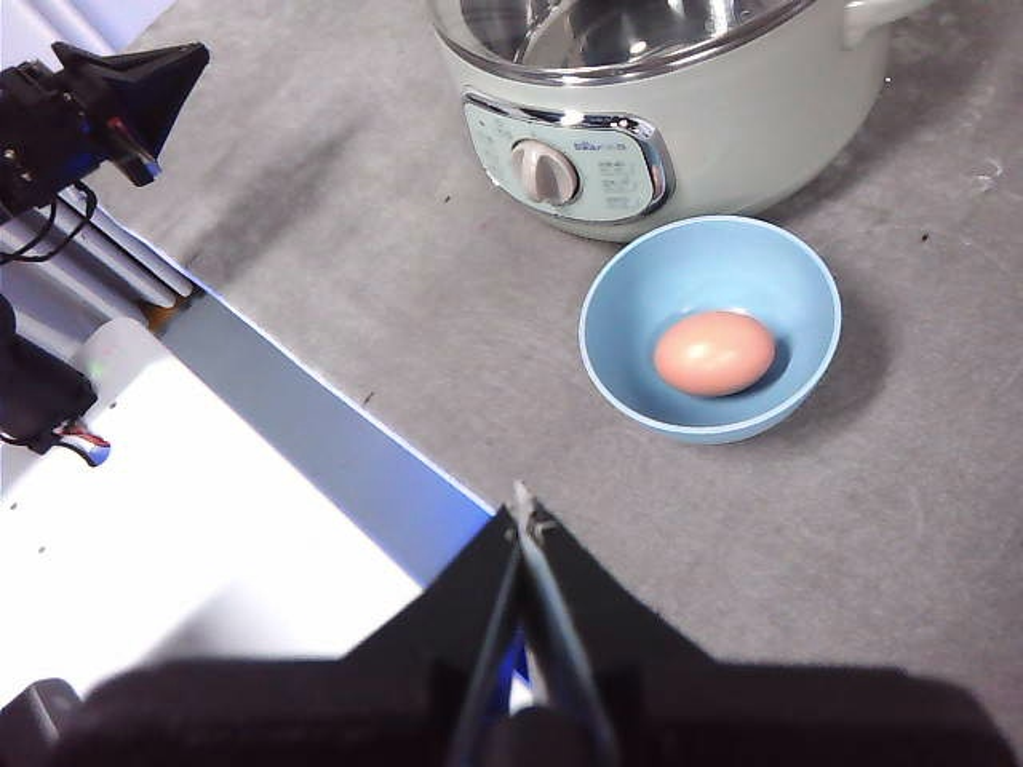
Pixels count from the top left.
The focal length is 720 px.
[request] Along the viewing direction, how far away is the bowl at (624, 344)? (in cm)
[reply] About 38.5 centimeters.
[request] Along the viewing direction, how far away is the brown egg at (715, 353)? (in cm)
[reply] About 35.5 centimeters.
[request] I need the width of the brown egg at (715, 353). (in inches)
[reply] The brown egg at (715, 353): about 2.4 inches.
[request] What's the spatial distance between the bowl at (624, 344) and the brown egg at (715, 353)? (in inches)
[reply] Estimated: 2.0 inches.
